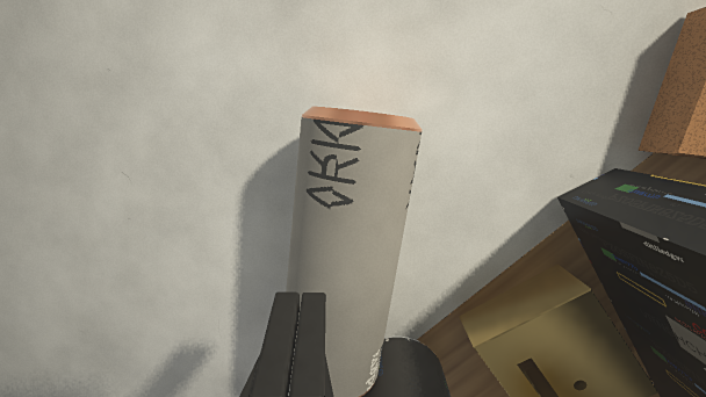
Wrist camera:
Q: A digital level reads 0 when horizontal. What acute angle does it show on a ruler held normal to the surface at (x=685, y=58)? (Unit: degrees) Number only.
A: 0
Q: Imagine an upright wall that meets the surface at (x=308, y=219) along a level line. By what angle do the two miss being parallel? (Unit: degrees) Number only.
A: 53
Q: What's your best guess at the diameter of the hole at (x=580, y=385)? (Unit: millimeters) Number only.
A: 6
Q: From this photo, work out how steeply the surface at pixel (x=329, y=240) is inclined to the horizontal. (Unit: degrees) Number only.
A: 13
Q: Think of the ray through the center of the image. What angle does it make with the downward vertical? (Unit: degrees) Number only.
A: 14
